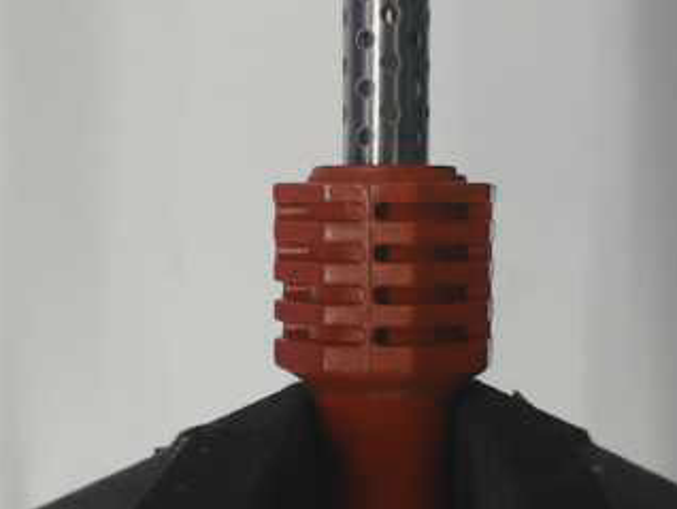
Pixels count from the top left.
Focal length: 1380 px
> how much farther is point (126, 199) compared to point (407, 397)
(in cm) Answer in JSON.
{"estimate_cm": 10.7}
> Where along the depth axis is point (299, 13), counting from the camera? (in cm) Answer in JSON.
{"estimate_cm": 25.4}
> For this image, determine the depth of point (554, 71). (in cm) Answer in JSON.
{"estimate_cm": 26.3}
> Compute the depth of point (501, 75) in camera coordinates. (in cm) Answer in JSON.
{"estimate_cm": 26.1}
> How far is point (239, 329) from where the picture was taken? (in cm) Answer in JSON.
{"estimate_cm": 26.4}
> Estimate how far from the lens point (499, 307) is. (in cm) Answer in JSON.
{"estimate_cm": 27.0}
